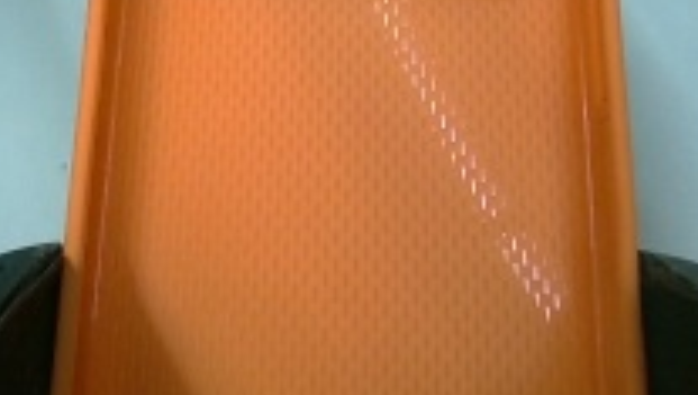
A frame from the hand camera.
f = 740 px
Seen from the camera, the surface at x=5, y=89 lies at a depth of 174 millimeters.
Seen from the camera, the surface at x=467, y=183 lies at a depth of 95 millimeters.
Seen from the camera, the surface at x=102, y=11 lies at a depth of 91 millimeters.
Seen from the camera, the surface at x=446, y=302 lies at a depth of 90 millimeters.
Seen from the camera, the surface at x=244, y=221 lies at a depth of 90 millimeters.
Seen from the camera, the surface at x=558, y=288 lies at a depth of 92 millimeters.
